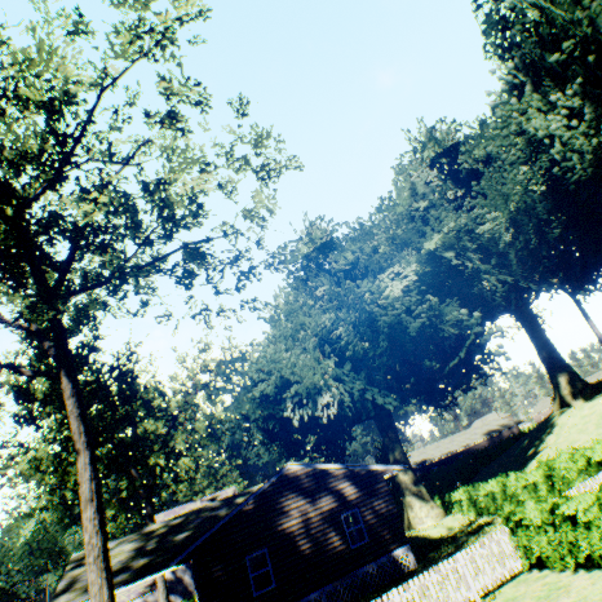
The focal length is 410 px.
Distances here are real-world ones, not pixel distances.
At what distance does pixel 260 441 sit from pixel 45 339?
79.0 feet

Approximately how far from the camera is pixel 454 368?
104 ft

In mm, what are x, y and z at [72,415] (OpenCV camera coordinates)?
(-7150, 3549, 14396)

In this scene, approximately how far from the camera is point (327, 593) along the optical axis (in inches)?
821

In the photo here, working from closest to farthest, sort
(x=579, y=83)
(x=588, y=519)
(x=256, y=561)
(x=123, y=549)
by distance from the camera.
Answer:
(x=588, y=519)
(x=579, y=83)
(x=123, y=549)
(x=256, y=561)

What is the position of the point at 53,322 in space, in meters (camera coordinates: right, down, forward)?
(-8.04, 0.60, 14.68)

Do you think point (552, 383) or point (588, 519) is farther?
point (552, 383)

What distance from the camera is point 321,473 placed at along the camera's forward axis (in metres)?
23.4

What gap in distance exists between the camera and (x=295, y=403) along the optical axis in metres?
32.8

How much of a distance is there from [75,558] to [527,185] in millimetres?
34298

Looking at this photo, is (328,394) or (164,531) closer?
(164,531)

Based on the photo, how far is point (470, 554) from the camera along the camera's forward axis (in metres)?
13.9

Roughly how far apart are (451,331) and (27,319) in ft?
75.8

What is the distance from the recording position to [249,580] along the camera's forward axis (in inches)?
808

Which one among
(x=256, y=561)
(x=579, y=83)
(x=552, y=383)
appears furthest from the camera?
(x=552, y=383)

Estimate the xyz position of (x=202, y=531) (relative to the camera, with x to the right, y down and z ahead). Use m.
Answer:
(-4.74, 11.40, 22.41)

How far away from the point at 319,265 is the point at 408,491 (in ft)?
66.5

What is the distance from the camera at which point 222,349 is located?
45.7 metres

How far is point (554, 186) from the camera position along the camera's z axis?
26.0 metres

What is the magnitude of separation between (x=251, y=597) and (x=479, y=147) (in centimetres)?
3619

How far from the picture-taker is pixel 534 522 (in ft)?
42.6

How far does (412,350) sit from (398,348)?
8.26m

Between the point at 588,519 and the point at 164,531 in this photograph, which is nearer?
the point at 588,519
